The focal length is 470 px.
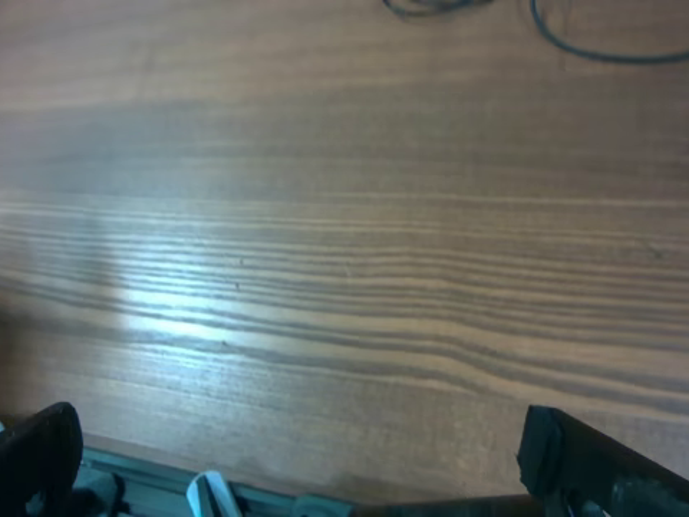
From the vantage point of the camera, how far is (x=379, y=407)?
12.43 inches

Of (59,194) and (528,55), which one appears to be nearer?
(528,55)

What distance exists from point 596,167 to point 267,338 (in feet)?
0.902

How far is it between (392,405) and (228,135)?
0.297 metres

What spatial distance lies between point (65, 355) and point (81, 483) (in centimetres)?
12.4

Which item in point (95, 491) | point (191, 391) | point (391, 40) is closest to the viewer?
point (95, 491)

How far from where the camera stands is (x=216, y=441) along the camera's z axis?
32.7 centimetres

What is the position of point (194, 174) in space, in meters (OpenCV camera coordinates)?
(-0.145, -0.081, 0.440)

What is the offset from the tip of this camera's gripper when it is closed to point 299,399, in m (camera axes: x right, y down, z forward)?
(-0.025, 0.066, 0.234)

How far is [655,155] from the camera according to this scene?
1.145ft

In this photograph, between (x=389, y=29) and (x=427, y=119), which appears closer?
(x=427, y=119)

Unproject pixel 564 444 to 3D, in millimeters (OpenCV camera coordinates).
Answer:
(39, 33, 86)

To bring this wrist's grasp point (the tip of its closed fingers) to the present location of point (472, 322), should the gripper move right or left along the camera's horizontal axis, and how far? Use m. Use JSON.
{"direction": "right", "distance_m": 0.095}

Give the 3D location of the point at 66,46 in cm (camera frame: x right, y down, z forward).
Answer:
(-37.2, -28.4, 59.1)

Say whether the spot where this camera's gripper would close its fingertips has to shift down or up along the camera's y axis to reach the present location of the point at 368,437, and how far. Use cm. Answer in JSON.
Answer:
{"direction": "down", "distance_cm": 8.3}

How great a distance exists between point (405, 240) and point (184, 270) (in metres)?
0.190

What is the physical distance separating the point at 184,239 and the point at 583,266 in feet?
1.041

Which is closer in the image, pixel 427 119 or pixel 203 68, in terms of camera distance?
pixel 427 119

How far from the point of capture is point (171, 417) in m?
0.342

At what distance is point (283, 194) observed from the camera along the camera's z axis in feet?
1.335

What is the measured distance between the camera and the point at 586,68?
15.51 inches

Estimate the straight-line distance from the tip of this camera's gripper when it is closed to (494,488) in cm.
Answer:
23.5

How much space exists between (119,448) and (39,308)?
169 millimetres

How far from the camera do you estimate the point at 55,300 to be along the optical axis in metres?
0.413

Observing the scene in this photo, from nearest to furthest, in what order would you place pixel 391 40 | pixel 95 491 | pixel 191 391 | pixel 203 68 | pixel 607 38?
pixel 95 491 < pixel 191 391 < pixel 607 38 < pixel 391 40 < pixel 203 68

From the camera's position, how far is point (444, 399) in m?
0.310

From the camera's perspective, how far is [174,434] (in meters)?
0.336
